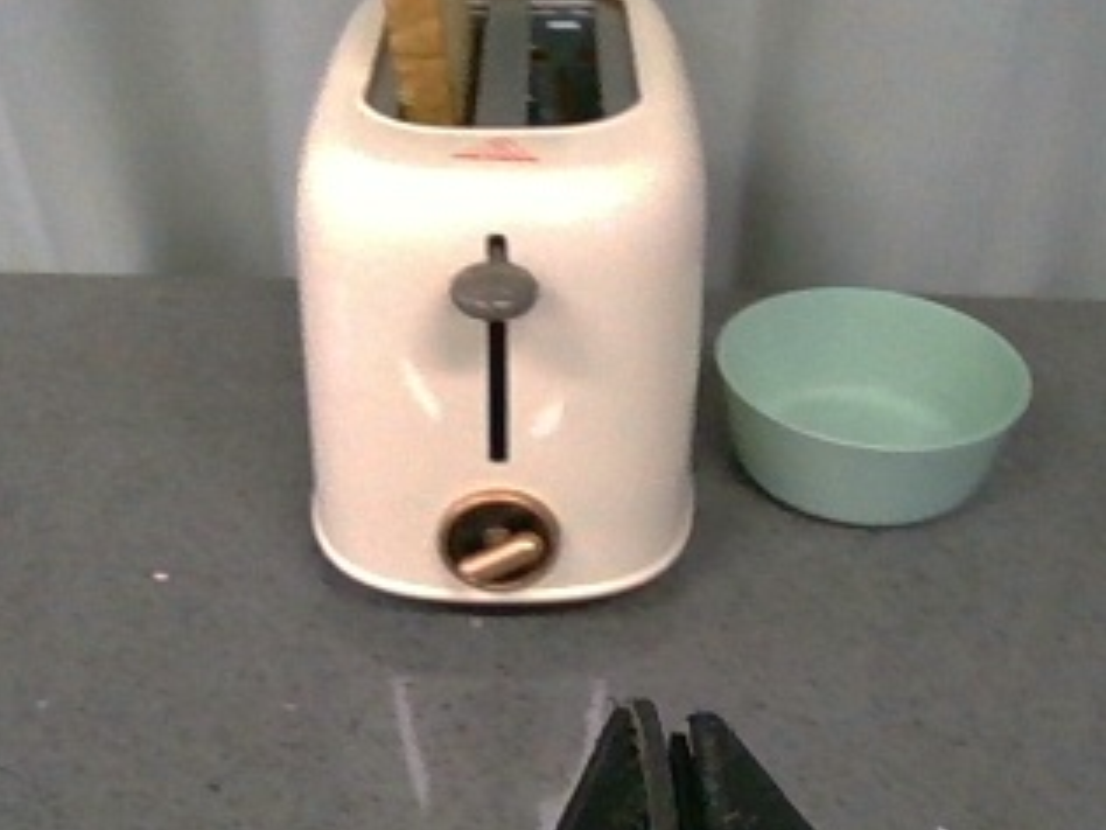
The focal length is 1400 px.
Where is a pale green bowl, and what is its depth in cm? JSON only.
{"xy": [876, 400], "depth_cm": 60.1}
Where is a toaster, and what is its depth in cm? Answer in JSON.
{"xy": [498, 267], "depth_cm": 38.9}
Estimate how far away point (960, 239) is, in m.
0.673
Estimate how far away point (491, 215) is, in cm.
39.6
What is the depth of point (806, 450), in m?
0.507
